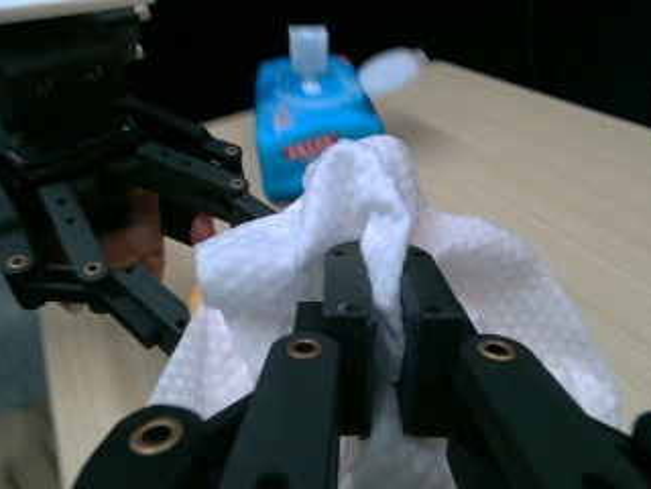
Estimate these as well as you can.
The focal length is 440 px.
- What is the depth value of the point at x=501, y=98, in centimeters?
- 56 cm.
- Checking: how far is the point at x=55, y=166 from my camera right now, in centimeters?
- 17 cm.
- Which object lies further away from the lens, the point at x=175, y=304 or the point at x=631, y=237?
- The point at x=631, y=237.
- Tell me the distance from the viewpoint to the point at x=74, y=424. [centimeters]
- 25 cm.
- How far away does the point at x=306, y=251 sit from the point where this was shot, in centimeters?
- 10 cm.
